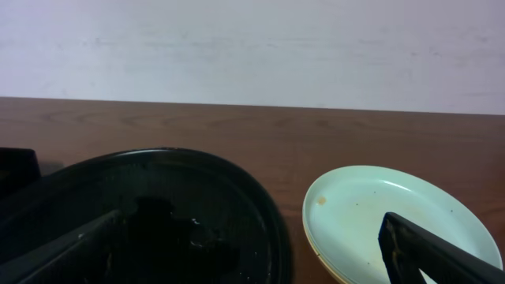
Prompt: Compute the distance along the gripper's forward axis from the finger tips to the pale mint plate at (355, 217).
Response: 16.7 cm

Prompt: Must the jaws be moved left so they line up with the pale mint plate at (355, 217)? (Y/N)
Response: N

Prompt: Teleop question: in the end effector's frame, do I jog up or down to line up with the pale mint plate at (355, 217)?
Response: down

